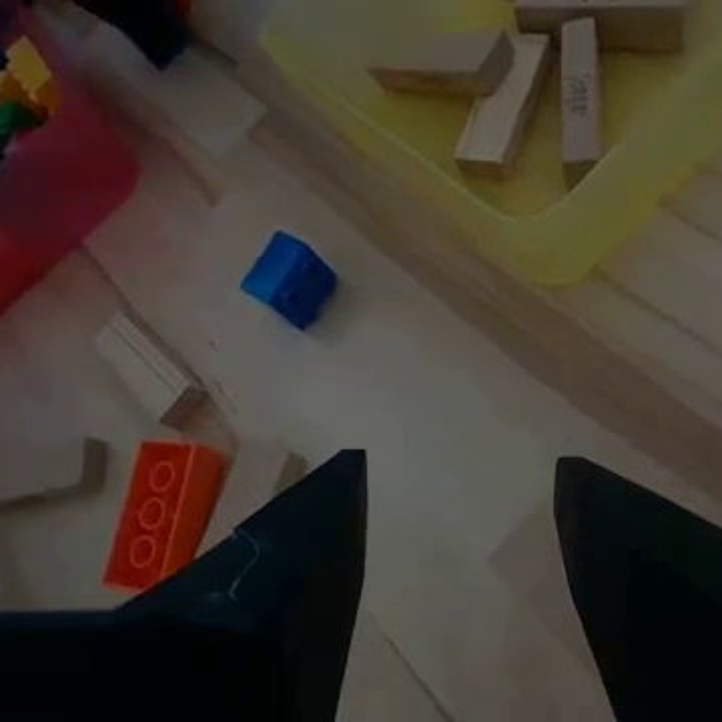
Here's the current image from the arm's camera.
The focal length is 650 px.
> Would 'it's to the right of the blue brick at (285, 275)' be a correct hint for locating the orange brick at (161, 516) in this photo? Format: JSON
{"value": "no"}
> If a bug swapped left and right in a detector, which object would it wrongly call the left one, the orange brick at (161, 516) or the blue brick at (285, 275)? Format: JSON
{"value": "the blue brick"}
